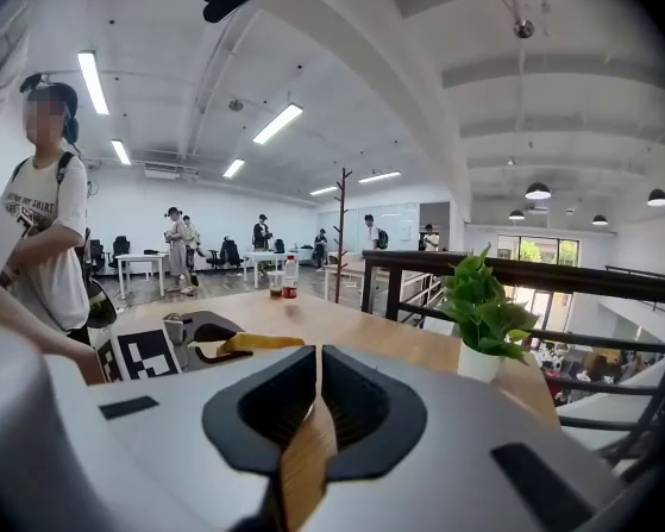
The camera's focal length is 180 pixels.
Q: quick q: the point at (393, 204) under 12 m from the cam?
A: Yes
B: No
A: A
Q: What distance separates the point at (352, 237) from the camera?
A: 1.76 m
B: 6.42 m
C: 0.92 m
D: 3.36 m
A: B
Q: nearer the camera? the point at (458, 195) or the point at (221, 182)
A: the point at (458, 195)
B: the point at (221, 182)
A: A
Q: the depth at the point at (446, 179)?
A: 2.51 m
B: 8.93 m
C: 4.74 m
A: A
